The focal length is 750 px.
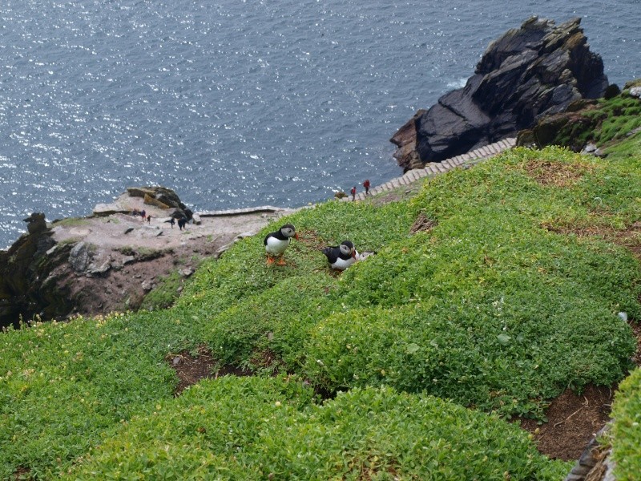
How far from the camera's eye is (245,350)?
17.4 metres

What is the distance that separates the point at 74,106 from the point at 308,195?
28591mm

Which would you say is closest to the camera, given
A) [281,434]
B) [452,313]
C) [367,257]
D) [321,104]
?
[281,434]

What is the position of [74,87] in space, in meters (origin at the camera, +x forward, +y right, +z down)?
(77.81, -25.34, -15.75)

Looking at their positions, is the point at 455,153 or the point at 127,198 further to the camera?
the point at 455,153

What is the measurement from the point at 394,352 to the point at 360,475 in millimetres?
3748

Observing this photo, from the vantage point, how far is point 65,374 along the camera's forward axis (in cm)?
1697

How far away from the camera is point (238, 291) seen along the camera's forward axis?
69.8 feet

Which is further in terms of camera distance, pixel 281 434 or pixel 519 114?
pixel 519 114

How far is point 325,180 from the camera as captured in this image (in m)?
63.6

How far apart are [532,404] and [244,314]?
25.0ft

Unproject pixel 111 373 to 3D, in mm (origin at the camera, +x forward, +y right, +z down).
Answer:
(16859, -4666, 2965)

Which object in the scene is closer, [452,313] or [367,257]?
[452,313]

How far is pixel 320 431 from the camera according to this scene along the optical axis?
11.9m

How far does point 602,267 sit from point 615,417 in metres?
8.14

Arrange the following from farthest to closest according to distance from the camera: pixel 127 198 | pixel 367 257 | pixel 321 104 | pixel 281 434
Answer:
pixel 321 104, pixel 127 198, pixel 367 257, pixel 281 434

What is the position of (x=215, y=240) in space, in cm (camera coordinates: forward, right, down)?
(3631, -503, -2)

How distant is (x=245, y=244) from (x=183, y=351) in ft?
24.7

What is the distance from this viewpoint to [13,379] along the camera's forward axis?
16.6 meters

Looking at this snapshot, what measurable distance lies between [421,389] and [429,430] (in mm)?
2126

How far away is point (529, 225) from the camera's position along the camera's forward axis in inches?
765

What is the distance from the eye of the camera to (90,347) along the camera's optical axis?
18156 millimetres

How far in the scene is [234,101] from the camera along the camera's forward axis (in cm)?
7431
